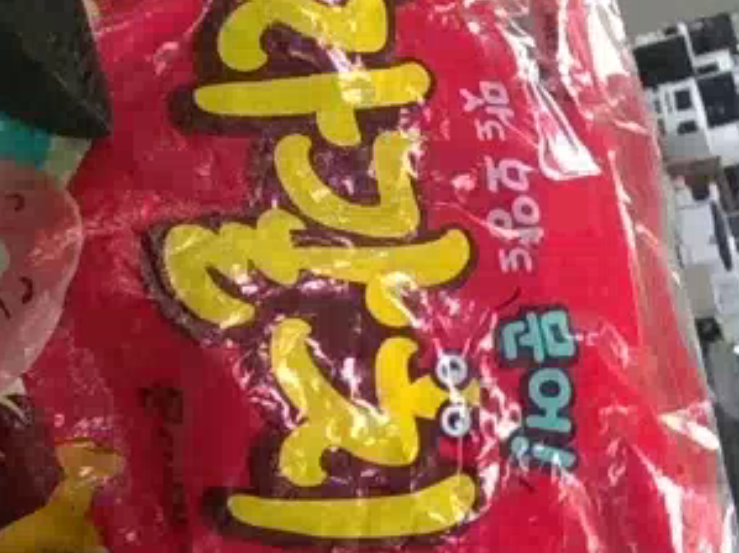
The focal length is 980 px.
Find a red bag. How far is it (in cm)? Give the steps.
Position in the image: (374, 275)
Edge pixels: (28, 387), (676, 262)
Size in the image = sqrt((676 - 28)^2 + (387 - 262)^2) = 660 px
Real size: about 11.2 cm
Depth = focal length * real size / size in the image = 980 * 11.2 / 660 = 16.6 cm
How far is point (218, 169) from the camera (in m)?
0.16
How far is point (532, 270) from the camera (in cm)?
16.2
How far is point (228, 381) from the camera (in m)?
0.15
